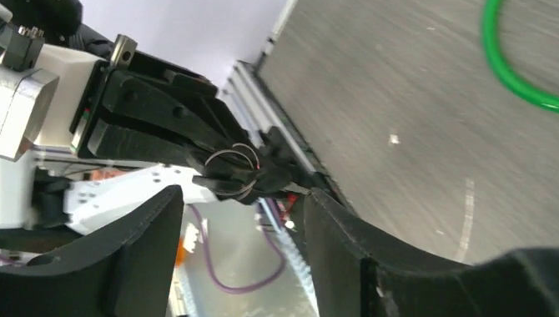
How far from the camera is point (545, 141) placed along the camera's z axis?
0.313 metres

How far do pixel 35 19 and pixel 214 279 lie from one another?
615mm

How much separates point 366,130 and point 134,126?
320mm

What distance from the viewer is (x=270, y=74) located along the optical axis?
2.129 ft

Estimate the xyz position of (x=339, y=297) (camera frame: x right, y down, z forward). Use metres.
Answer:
(0.015, 0.036, 0.096)

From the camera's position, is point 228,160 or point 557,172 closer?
point 228,160

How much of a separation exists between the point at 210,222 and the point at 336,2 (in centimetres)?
49.4

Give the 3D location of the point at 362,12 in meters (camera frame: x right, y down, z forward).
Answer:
(0.110, -0.196, 0.487)

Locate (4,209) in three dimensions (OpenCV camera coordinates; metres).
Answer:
(-0.306, 0.058, 0.375)

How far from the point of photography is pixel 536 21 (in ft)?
1.069

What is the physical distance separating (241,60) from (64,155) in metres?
0.407

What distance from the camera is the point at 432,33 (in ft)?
1.320

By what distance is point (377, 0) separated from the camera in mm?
468

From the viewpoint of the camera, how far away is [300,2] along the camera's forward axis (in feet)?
1.962

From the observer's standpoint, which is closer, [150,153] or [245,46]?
[150,153]

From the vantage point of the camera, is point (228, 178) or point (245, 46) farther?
point (245, 46)

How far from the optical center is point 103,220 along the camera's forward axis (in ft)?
1.453

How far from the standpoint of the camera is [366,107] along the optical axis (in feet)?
1.530

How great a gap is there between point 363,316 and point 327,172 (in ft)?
1.434

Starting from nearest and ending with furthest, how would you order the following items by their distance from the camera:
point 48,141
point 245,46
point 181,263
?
point 48,141 → point 245,46 → point 181,263

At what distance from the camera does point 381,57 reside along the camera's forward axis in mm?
454

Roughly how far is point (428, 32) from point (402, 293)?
1.345 ft

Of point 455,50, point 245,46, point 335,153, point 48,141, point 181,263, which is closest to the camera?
point 48,141
